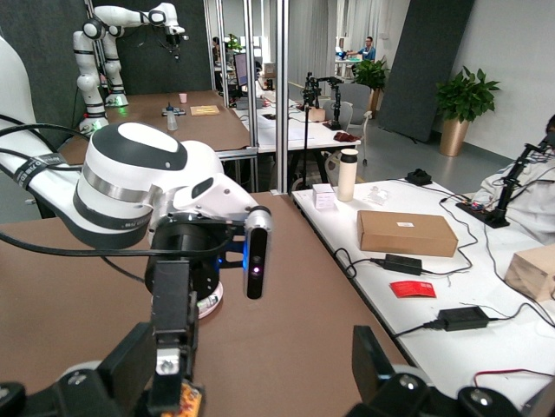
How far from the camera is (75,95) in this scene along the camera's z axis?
8.111 ft

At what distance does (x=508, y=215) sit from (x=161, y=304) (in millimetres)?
1368

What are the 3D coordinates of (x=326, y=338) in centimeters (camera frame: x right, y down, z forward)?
(10.9, 29.8, 77.8)

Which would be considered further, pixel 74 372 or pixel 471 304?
pixel 471 304

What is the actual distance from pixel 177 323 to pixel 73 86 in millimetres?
2764

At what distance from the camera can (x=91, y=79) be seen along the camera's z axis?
82.83 inches

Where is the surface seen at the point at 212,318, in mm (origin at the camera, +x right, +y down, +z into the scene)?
(-168, 268, 830)

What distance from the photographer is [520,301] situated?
89.3cm

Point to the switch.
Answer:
(192, 402)

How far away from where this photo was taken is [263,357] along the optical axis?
731 millimetres

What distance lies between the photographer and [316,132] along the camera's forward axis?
2.388 meters

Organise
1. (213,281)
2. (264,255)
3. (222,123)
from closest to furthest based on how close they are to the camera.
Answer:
(264,255)
(213,281)
(222,123)

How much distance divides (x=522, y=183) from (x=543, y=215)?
0.132 meters

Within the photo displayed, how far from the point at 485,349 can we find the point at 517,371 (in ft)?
0.219

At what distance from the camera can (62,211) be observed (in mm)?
427

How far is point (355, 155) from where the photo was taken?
52.27 inches

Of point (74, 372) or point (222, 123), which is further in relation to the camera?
point (222, 123)

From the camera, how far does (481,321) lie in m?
0.803
